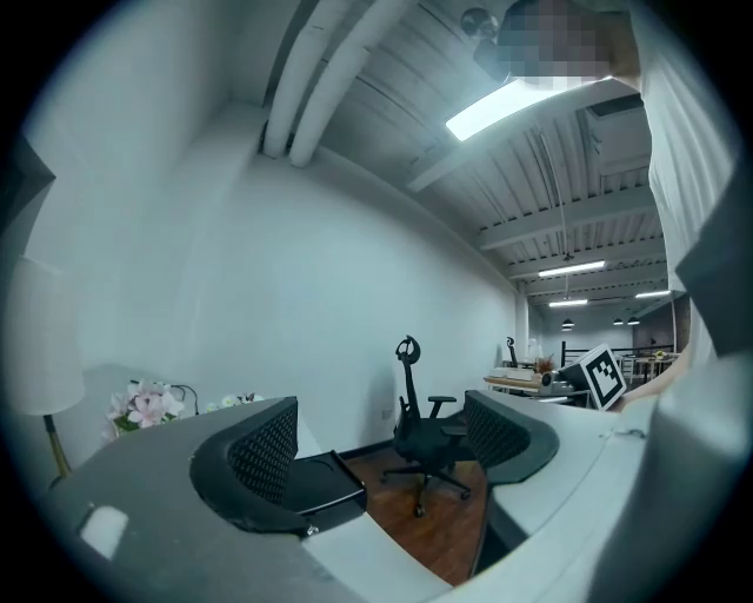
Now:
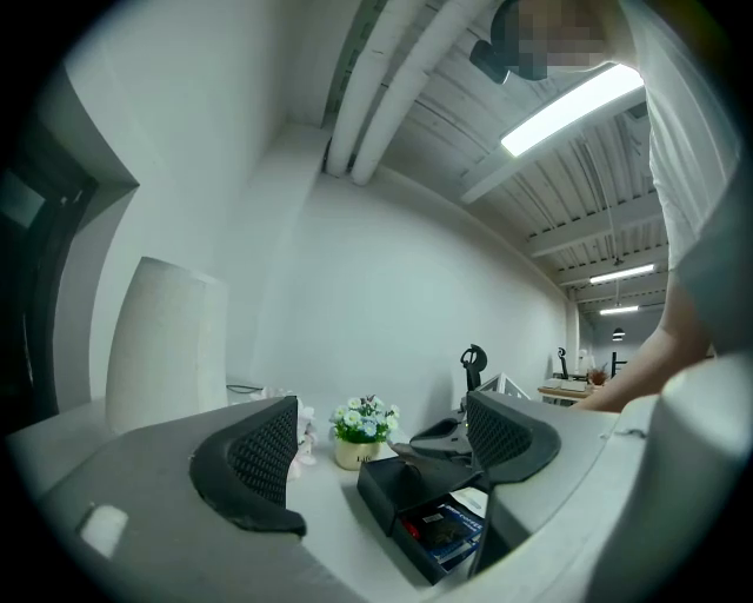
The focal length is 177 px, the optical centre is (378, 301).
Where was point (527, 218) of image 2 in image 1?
[478, 211]
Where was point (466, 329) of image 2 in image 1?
[408, 321]
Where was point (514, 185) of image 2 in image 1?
[465, 175]
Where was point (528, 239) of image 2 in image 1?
[479, 232]
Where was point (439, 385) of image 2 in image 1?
[379, 379]
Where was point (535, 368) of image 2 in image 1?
[483, 357]
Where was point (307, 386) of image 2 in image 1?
[234, 384]
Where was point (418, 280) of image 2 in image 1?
[355, 269]
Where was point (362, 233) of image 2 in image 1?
[295, 218]
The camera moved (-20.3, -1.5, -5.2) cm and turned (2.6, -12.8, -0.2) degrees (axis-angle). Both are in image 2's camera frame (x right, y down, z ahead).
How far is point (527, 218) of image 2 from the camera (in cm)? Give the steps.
Same point in image 1: (478, 211)
Lens distortion: too large to triangulate
Depth by eye ≈ 188.1 cm
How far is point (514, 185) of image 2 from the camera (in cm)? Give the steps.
Same point in image 1: (465, 175)
Lens distortion: too large to triangulate
Depth by eye ≈ 149.9 cm
